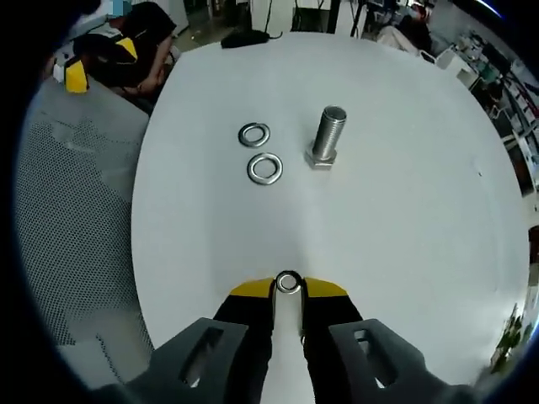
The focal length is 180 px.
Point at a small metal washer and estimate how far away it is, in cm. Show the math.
Position in the image: (264, 156)
Opposite edges: (252, 181), (277, 156)
Span in pixels = sqrt((277 - 252)**2 + (181 - 156)**2) = 35 px
Physical span ~ 3.6 cm
Depth = focal length * physical span / span in pixels = 180 * 3.6 / 35 = 18.5 cm
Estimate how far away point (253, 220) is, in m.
0.163
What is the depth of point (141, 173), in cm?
18.2
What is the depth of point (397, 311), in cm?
13.1
